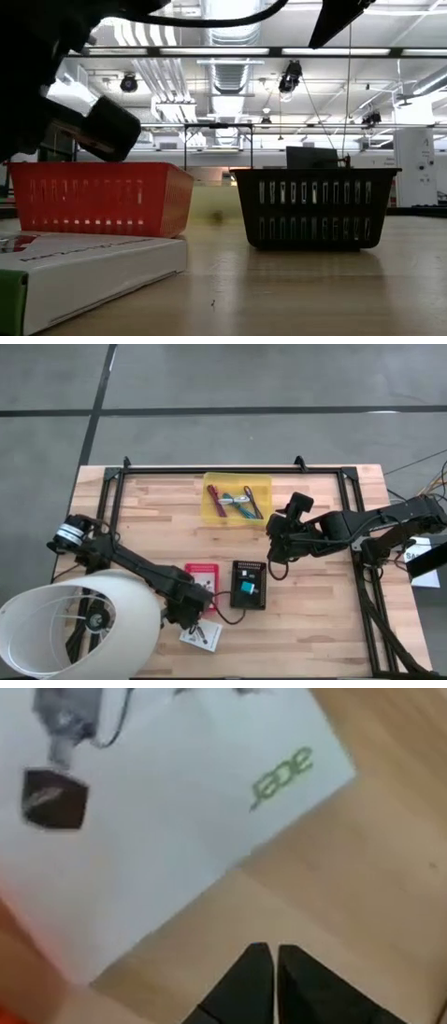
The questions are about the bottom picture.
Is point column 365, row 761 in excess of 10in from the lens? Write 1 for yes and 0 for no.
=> 0
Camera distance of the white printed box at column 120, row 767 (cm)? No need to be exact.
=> 13cm.
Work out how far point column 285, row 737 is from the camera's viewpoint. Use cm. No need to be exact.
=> 14cm.
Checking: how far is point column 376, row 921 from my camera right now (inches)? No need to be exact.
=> 6in.
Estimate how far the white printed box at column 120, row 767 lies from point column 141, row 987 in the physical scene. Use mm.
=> 60mm.
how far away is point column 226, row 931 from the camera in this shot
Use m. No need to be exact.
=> 0.15m.
